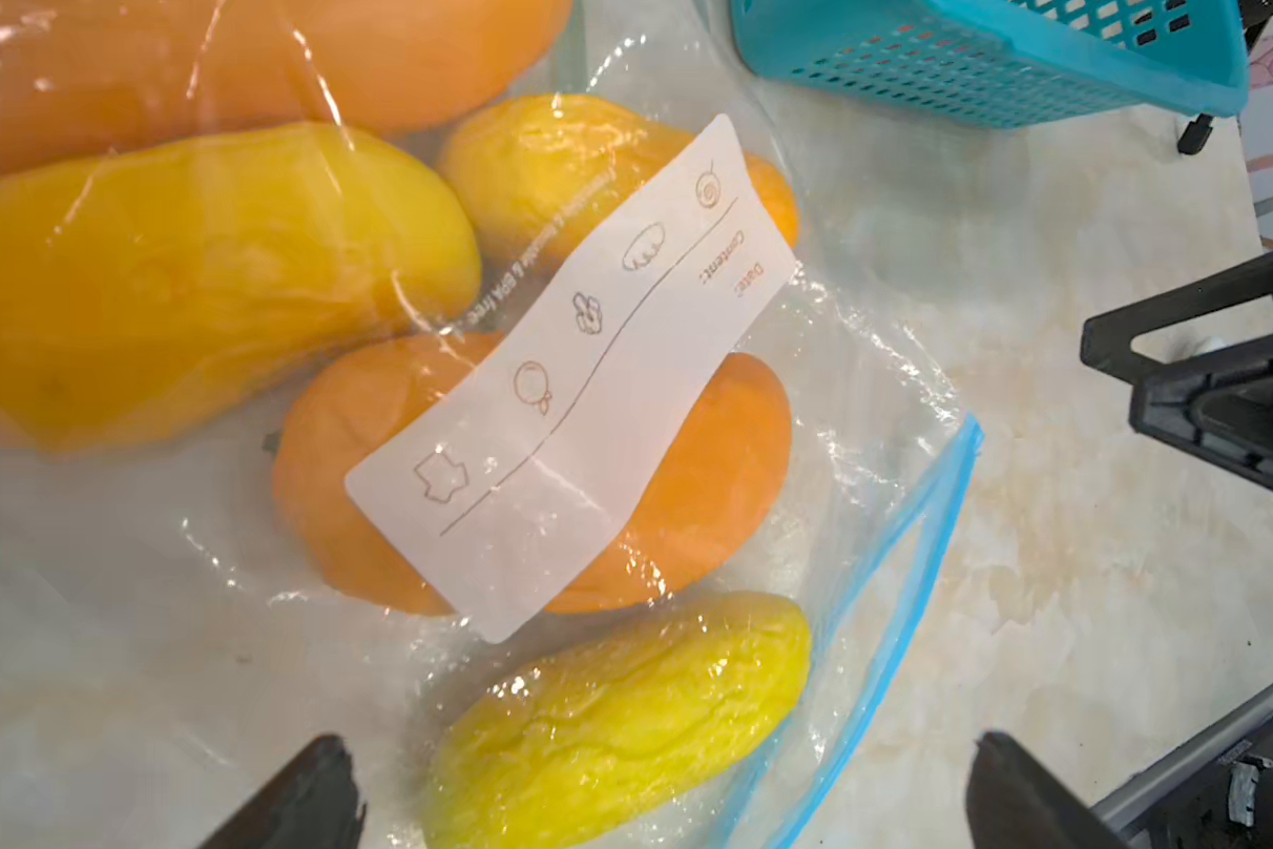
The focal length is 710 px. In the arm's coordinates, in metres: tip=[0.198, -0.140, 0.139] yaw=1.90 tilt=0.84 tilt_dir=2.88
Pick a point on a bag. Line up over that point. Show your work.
Bag: pixel (173, 85)
Where the gripper would land: (424, 646)
Error right in the image ≈ -0.071 m
Error up in the image ≈ 0.114 m
Image right, in the arm's axes = (cos(yaw), sin(yaw)) = (cos(1.90), sin(1.90)) = (-0.323, 0.946)
Image up, in the arm's axes = (-sin(yaw), cos(yaw)) = (-0.946, -0.323)
Move = error right * image right + error up * image up = -0.071 * (-0.323, 0.946) + 0.114 * (-0.946, -0.323) = (-0.085, -0.104) m
Target = tip + move = (0.198, -0.140) + (-0.085, -0.104) = (0.113, -0.244) m
Distance to move = sqrt((-0.085)^2 + (-0.104)^2) = 0.134 m
Already lined up (within 0.02 m)? 0.134 >= 0.02, so no
